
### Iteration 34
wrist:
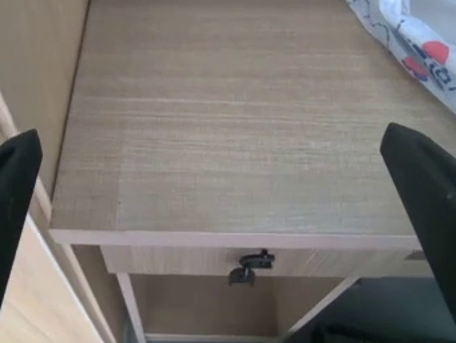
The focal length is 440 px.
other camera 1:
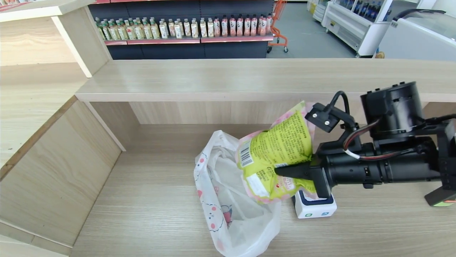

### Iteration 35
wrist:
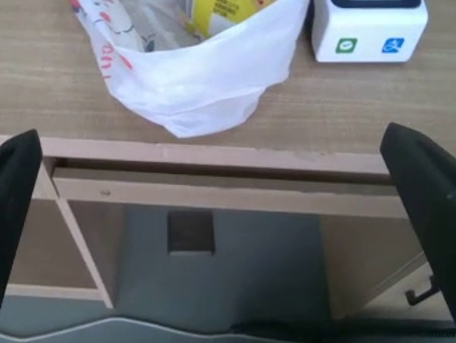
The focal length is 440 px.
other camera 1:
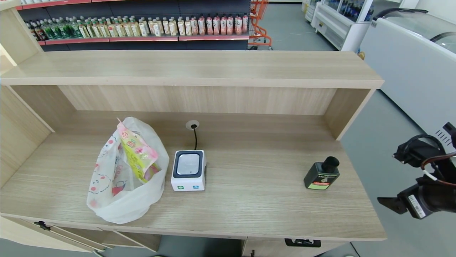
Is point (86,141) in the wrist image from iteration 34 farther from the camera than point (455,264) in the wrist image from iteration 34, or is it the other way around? point (86,141) in the wrist image from iteration 34
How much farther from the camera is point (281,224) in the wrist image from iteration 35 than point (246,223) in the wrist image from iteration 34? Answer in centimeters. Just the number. 80.5
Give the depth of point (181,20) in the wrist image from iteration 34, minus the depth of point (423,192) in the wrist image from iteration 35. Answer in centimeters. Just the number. 32.7
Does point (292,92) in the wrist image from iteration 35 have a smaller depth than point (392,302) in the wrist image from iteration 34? Yep.
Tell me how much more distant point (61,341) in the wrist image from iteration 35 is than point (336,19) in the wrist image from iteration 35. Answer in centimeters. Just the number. 51.9
